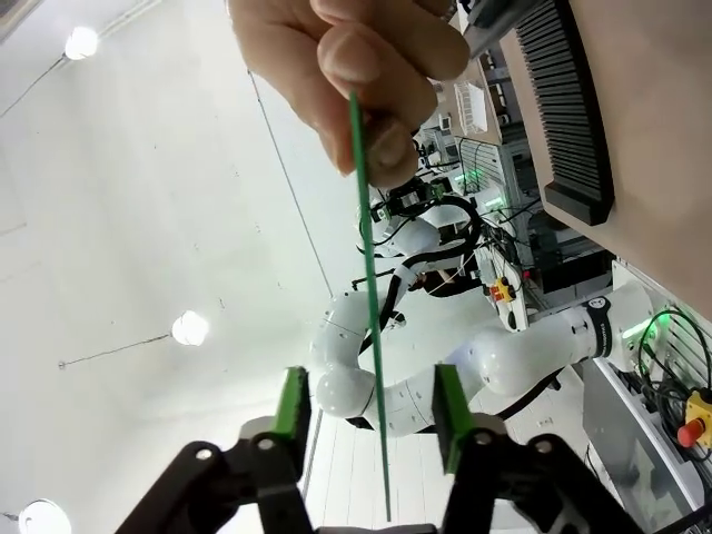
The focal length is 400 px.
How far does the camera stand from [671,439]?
0.606m

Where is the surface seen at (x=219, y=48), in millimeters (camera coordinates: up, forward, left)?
(2881, 4302, 1776)

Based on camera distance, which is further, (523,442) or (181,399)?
(181,399)

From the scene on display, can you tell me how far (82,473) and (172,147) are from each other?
422.0cm

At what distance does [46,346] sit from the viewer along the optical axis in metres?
3.543

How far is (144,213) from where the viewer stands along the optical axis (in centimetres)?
501.8

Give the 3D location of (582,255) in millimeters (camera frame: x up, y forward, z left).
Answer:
(106, 1921, -1201)

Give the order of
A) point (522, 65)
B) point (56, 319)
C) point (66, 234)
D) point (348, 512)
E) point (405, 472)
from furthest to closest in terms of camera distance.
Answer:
point (66, 234)
point (56, 319)
point (405, 472)
point (348, 512)
point (522, 65)

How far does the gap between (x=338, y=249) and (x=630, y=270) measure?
4.674 m

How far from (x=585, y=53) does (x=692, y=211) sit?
259 mm

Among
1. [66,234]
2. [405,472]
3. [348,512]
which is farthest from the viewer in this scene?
[66,234]

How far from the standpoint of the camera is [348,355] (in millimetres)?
835

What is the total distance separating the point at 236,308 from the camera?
554.3 cm

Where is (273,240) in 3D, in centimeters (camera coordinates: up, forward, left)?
(45.4, 522.2, 114.8)

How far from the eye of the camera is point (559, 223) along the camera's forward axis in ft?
6.817

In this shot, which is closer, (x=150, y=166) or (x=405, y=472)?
(x=405, y=472)

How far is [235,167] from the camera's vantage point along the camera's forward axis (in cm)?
486.2

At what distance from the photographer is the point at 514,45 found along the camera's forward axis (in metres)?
0.633

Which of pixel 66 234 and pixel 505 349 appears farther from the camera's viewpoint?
pixel 66 234

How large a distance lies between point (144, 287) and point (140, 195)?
1391 mm

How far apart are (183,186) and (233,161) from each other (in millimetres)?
790

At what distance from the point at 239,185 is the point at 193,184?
664 millimetres

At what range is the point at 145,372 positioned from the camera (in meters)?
5.014
